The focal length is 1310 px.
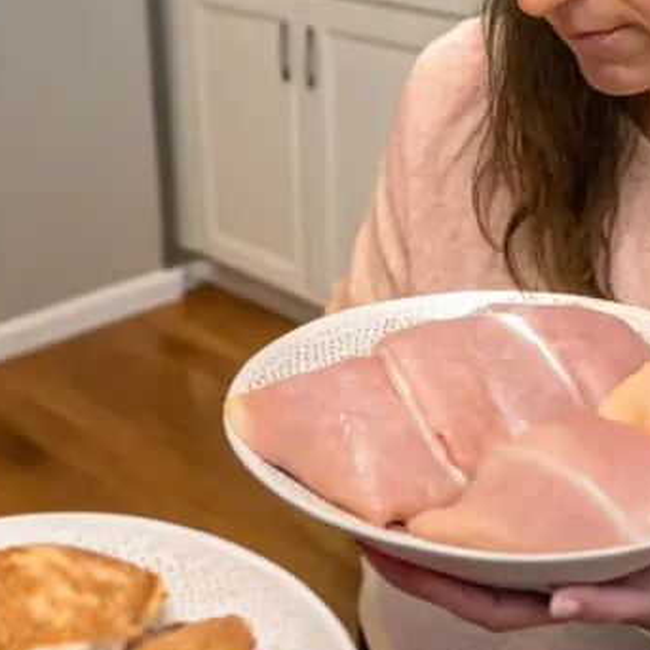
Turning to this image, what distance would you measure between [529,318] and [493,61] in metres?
0.37

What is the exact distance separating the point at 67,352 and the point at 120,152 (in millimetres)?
495

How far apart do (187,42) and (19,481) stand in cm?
115

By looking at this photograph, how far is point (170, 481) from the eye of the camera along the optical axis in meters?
2.60

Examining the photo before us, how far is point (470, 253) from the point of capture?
1.07m

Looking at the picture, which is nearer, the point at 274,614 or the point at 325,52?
the point at 274,614

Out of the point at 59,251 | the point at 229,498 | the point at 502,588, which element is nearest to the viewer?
the point at 502,588

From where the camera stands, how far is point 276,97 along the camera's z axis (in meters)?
2.96

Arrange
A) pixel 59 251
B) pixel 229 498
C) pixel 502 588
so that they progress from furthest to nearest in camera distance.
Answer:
pixel 59 251
pixel 229 498
pixel 502 588

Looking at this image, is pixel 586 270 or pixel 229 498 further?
pixel 229 498

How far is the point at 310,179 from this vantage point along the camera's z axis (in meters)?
2.98

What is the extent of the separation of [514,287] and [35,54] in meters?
2.07

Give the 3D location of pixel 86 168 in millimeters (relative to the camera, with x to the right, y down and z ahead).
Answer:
(-565, -372, 3074)

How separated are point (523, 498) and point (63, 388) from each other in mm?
2447

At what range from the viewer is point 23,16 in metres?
2.81

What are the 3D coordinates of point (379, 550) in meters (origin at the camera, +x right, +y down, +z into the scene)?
(0.03, 0.11, 0.64)

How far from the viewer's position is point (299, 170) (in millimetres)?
2994

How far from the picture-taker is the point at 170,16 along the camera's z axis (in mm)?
3135

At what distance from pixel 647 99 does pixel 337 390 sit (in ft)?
1.45

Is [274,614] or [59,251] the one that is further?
[59,251]

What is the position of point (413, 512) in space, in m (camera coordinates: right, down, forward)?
(0.04, 0.09, 0.65)

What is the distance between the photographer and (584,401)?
28.4 inches

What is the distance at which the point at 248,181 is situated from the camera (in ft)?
10.3
